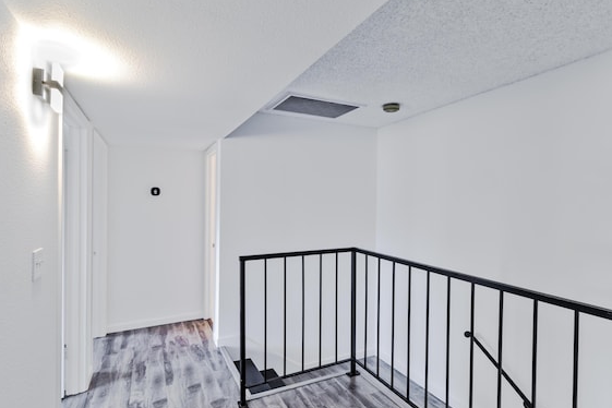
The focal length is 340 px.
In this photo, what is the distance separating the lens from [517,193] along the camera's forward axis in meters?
2.49

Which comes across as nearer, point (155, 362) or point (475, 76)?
point (475, 76)

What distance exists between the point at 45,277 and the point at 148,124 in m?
1.60

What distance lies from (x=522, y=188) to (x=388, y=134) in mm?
1671

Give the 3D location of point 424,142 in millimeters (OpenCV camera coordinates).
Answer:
(1178, -609, 3352)

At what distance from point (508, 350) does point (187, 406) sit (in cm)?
237

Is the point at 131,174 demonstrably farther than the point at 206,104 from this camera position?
Yes

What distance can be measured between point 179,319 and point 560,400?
3648mm

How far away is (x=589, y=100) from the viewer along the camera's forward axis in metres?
2.09

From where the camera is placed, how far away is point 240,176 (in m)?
3.36

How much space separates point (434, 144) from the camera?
3228mm

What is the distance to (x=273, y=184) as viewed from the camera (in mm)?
3521

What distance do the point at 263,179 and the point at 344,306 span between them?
66.9 inches

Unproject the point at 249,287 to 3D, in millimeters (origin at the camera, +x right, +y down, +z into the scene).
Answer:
(-579, 852, 3404)

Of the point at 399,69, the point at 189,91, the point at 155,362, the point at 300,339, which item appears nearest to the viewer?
the point at 189,91

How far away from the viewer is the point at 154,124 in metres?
2.73

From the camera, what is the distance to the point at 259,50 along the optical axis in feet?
4.67

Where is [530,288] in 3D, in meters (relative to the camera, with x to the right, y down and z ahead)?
(1.59, 0.60, 2.38)

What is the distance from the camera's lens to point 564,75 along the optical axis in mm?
2211

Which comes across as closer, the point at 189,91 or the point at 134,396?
the point at 189,91

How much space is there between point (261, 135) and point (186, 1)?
2372 mm

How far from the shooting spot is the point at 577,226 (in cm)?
214

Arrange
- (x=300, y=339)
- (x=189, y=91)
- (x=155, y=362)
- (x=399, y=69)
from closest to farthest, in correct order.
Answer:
(x=189, y=91), (x=399, y=69), (x=155, y=362), (x=300, y=339)
